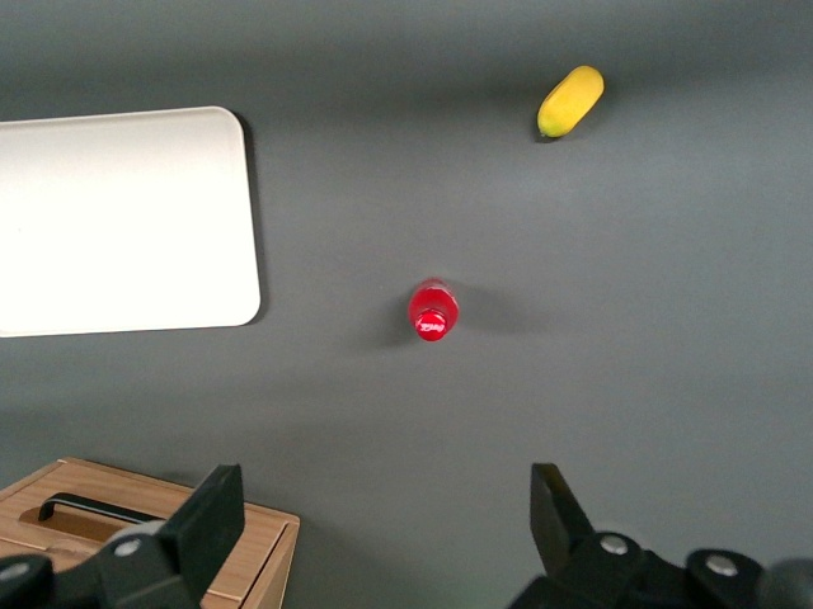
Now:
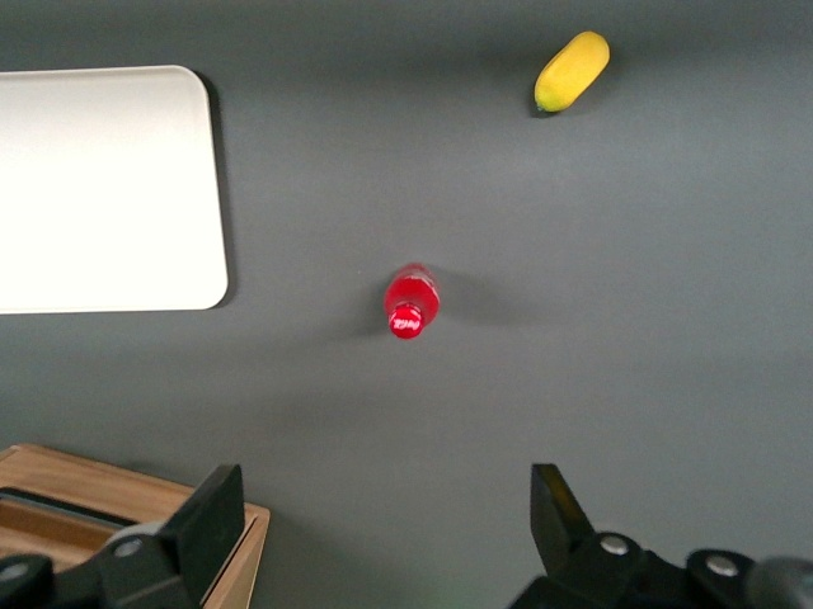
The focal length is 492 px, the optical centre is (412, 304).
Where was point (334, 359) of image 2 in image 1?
[359, 370]
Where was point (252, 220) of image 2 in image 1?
[282, 242]
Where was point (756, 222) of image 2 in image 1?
[747, 231]
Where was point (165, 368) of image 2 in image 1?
[202, 382]
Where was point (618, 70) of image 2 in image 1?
[612, 99]
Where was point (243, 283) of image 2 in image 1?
[275, 300]
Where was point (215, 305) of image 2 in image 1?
[249, 321]
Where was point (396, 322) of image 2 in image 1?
[423, 326]
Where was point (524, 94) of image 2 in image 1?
[528, 122]
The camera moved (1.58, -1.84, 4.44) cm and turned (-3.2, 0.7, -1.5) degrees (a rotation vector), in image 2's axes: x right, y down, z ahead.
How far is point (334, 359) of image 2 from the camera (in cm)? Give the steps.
In image 1: (359, 370)
Lens distortion: small
Without the rotation = (359, 370) rotated by (3.2, -0.7, 1.5) degrees = (352, 341)
Shift in x = 352 - 334 = 18 px
Pixels from centre = 352 - 412 = -60 px
Depth = (focal length * move right - pixels from centre * move ahead) / shift = (492 * 1.58 - (-60) * 4.44) / 18 = (777.36 - (-266.4)) / 18 = 1043.76 / 18 = 58.0 cm
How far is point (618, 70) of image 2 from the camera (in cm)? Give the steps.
In image 1: (612, 99)
Lens distortion: small
Without the rotation = (612, 99) rotated by (3.2, -0.7, 1.5) degrees = (616, 72)
Shift in x = 616 - 618 = -2 px, too small to triangulate
Depth ~ 51.0 cm
